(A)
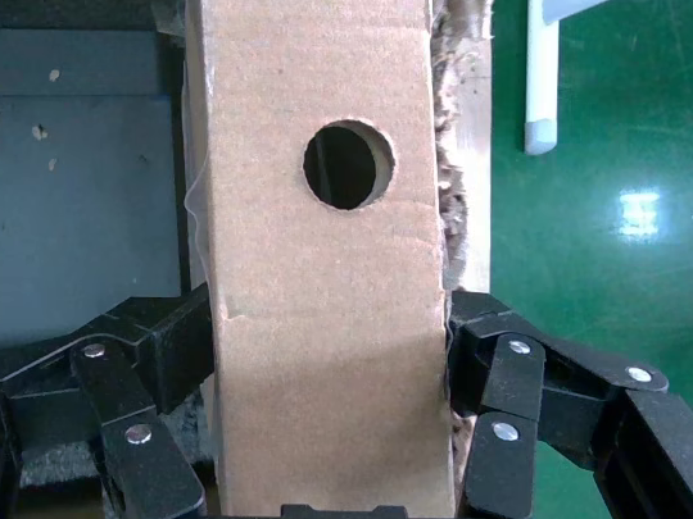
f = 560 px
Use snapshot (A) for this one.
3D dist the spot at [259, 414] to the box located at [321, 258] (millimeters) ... 36
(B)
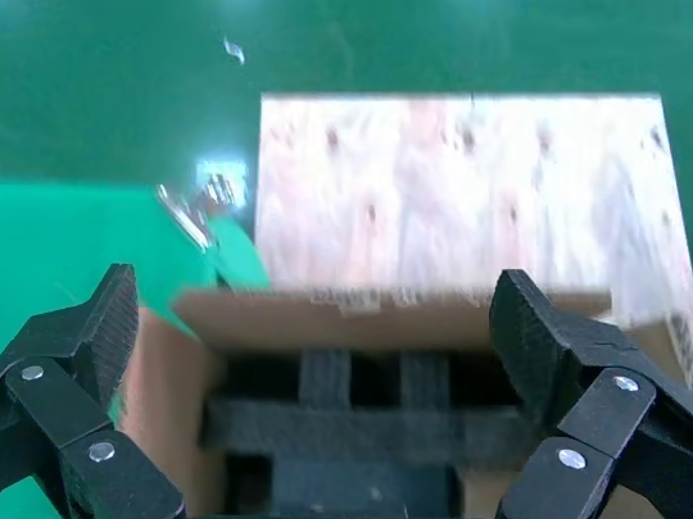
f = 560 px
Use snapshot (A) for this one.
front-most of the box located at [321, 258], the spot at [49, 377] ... spot at [49, 377]
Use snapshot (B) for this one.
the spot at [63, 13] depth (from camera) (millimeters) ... 537
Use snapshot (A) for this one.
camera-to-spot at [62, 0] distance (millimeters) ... 277
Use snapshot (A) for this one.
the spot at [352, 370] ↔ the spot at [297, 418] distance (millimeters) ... 16
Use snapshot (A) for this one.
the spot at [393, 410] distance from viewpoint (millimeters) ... 127
